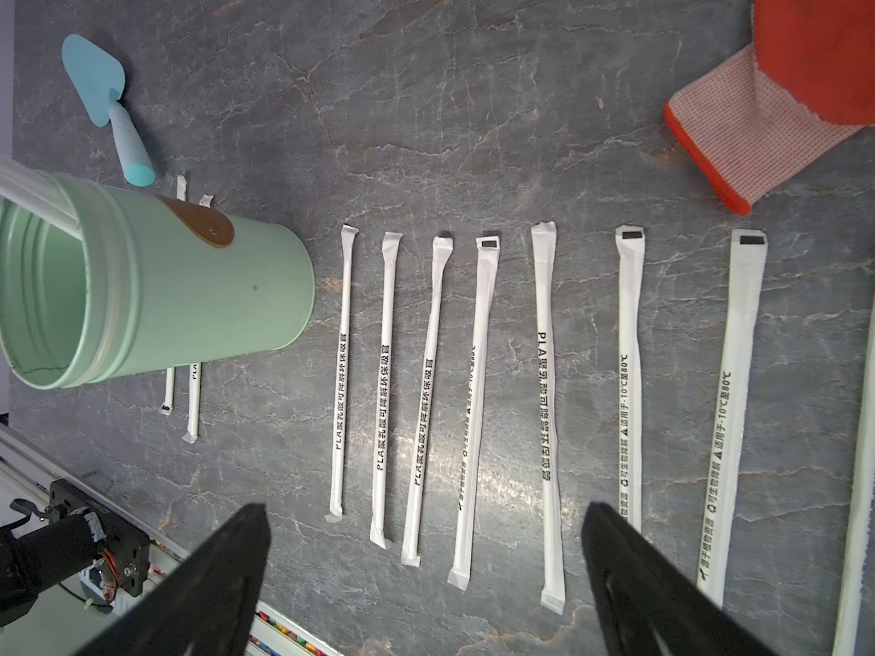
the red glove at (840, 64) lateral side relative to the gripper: right
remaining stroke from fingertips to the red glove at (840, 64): 5.6 inches
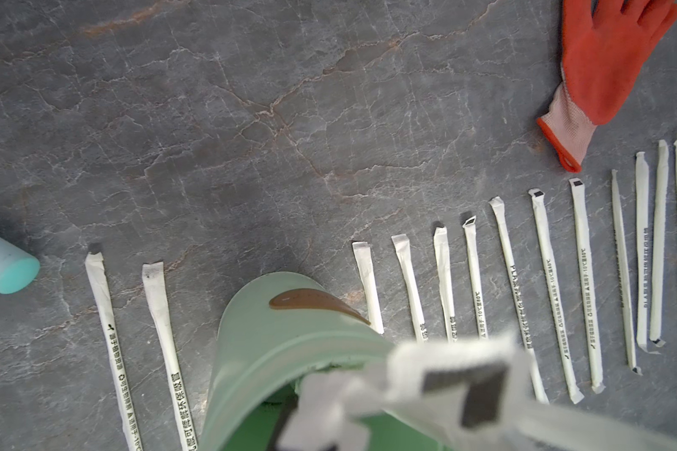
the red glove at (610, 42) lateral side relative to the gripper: right
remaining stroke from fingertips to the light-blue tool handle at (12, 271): 3.4 inches
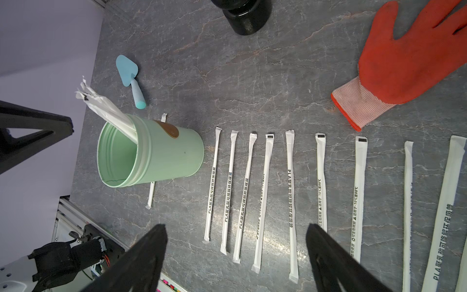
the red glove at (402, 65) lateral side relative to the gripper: right
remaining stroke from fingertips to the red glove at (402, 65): 7.3 inches
